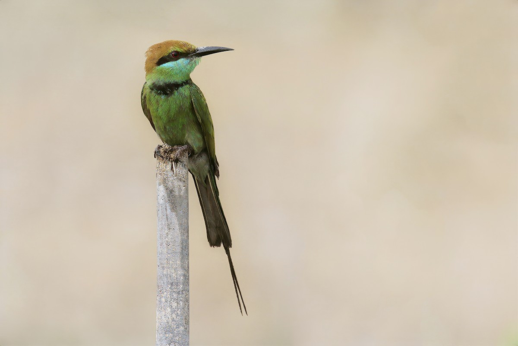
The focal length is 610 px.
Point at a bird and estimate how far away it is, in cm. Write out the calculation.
Position in the image: (188, 129)
Edge pixels: (163, 42), (241, 314)
Size in pixels = √((241 - 163)² + (314 - 42)²) = 283 px
True size ≈ 18.2 cm
Distance = focal length · true size / size in pixels = 610 · 18.2 / 283 = 39.2 cm
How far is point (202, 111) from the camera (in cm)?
39.5
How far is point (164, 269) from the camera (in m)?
0.326
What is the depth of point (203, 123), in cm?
39.6
